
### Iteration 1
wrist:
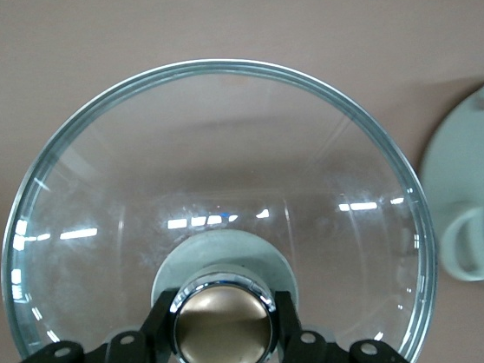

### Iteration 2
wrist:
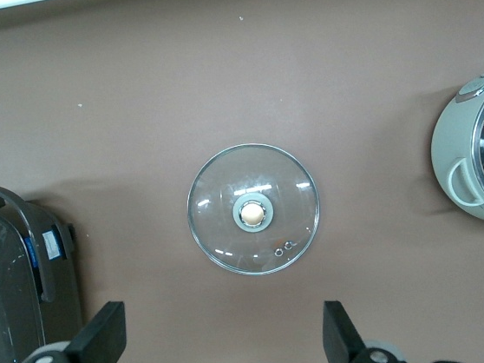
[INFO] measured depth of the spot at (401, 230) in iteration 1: 205 millimetres
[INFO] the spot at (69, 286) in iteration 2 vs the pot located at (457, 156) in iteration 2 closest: The pot located at (457, 156) in iteration 2
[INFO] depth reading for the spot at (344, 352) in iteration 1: 113 millimetres
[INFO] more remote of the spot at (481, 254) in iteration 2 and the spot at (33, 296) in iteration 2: The spot at (481, 254) in iteration 2
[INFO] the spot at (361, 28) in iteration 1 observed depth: 379 millimetres
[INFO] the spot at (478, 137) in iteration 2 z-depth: 467 millimetres
